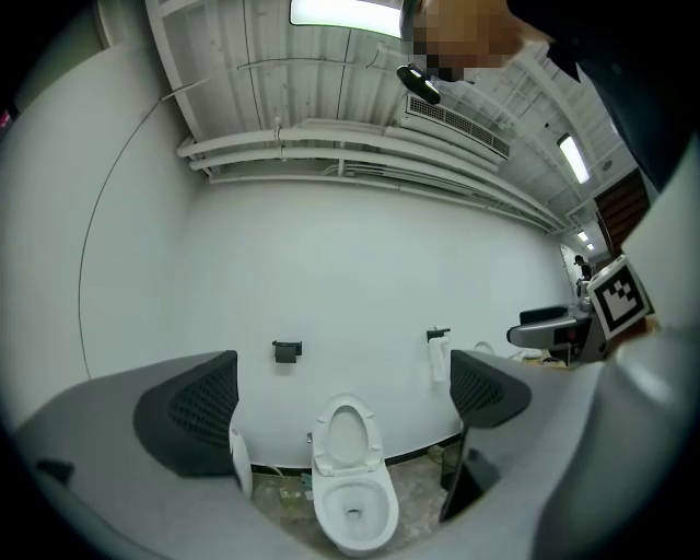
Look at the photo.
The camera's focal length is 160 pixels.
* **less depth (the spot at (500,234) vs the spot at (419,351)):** The spot at (419,351)
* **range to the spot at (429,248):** 4.7 ft
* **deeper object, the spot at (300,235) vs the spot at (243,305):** The spot at (300,235)
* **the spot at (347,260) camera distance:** 4.2 ft
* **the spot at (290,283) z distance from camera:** 3.8 ft
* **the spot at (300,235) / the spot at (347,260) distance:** 1.4 ft
